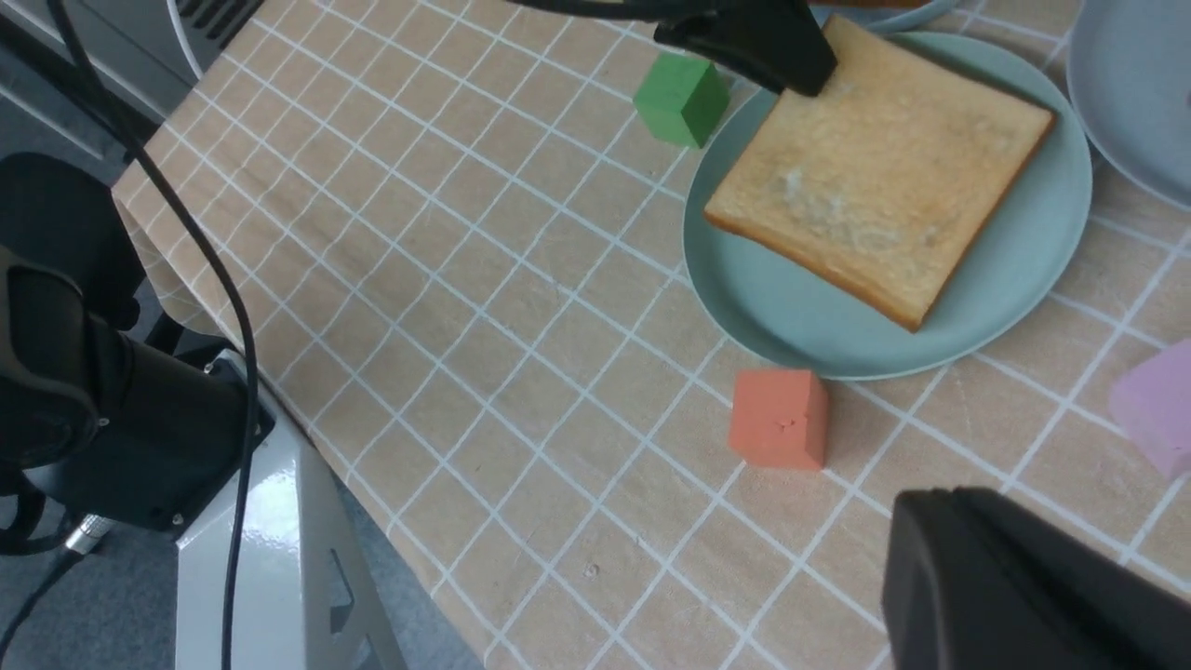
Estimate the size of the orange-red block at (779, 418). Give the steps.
Real span ≈ 4.5 cm
Endpoints: (775, 467), (783, 370)
Apparent span = √((783 − 775)² + (467 − 370)²) = 97 px
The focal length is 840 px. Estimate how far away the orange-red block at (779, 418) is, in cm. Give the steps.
Distance = focal length × real span ÷ apparent span = 840 × 4.5 ÷ 97 = 39.0 cm
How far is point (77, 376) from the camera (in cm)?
43.2
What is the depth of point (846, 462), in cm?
37.7
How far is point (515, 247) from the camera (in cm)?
51.2
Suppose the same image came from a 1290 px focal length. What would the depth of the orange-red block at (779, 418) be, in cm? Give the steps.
Distance = focal length × real span ÷ apparent span = 1290 × 4.5 ÷ 97 = 59.8 cm
